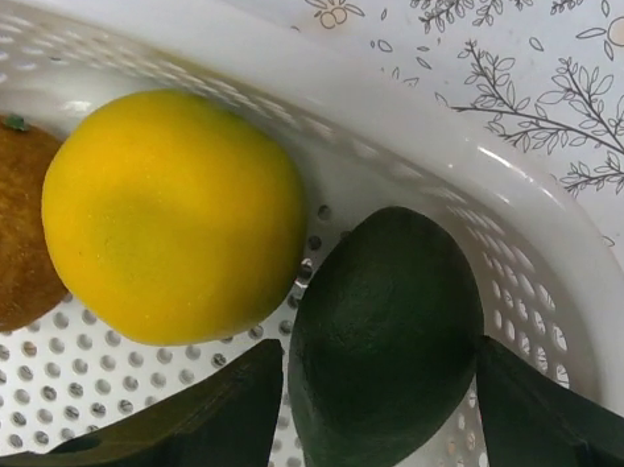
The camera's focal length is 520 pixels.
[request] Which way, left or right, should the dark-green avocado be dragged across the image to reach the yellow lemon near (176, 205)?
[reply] left
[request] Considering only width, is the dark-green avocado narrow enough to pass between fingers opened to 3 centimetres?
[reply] no
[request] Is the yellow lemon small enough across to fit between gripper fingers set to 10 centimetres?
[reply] yes
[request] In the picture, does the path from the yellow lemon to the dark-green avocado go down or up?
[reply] down
